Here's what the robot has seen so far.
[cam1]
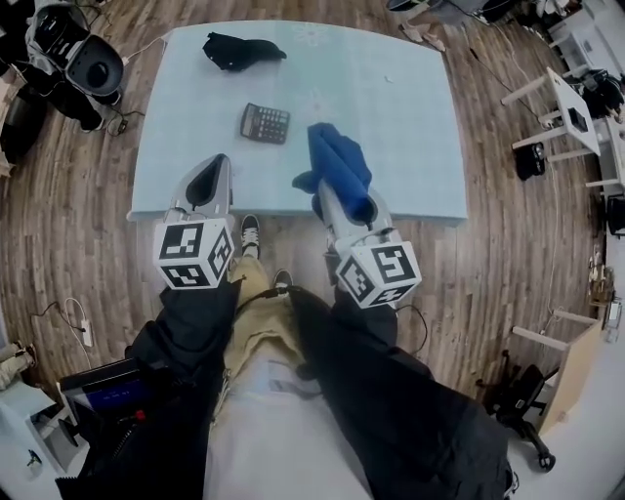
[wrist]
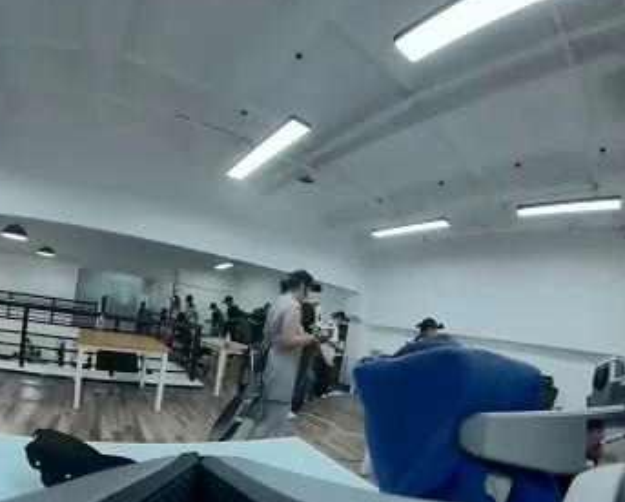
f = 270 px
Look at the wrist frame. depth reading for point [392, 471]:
0.16 m
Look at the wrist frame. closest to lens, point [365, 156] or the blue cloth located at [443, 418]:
the blue cloth located at [443, 418]
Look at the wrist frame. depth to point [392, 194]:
4.60 m
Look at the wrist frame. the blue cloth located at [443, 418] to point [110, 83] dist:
3.79 m
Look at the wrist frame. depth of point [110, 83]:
2.45 m
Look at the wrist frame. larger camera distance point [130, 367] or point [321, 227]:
point [321, 227]
